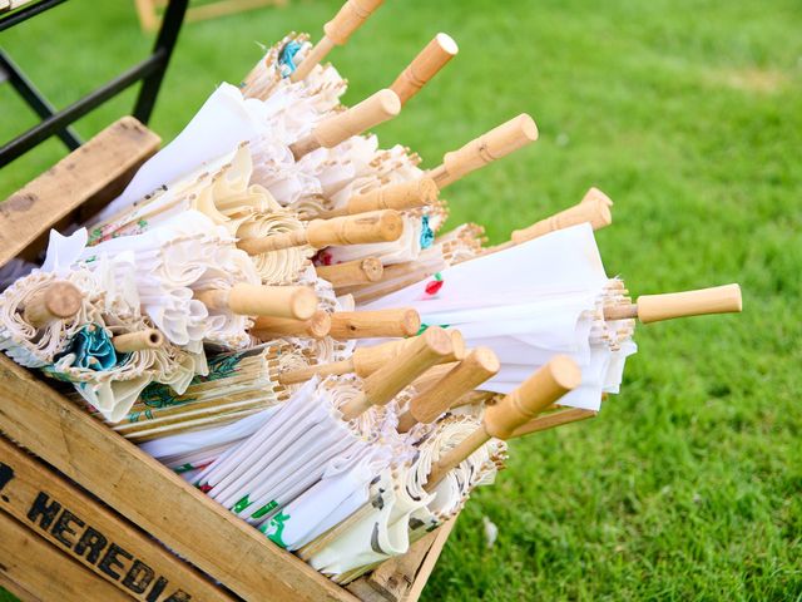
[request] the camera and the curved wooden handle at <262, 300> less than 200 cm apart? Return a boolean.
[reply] true
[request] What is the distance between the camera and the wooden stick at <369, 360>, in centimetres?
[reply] About 122.1 cm.
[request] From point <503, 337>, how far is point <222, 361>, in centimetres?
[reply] The distance is about 27.4 cm.
